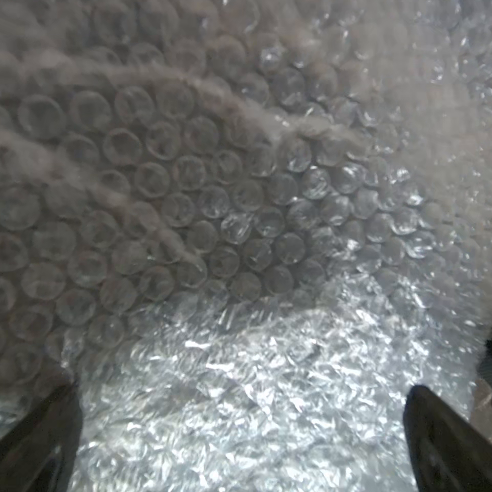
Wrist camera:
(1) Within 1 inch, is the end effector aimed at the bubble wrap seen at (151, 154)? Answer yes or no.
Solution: No.
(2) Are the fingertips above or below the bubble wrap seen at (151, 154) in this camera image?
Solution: In the camera image, the fingertips are below the bubble wrap seen at (151, 154).
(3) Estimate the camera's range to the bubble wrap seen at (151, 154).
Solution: Estimated at 3.8 inches.
